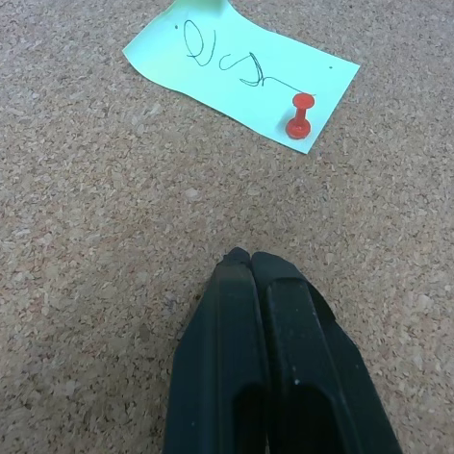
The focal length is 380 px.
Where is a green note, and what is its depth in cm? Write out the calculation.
Location: (239, 63)
Endpoints: (151, 21), (333, 112)
Apparent span = sqrt((333 - 151)**2 + (112 - 21)**2) = 203 px
Physical span ~ 7.9 cm
Depth = focal length * physical span / apparent span = 380 * 7.9 / 203 = 14.8 cm
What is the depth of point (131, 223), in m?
0.109
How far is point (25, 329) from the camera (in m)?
0.094
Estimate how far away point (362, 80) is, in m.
0.143
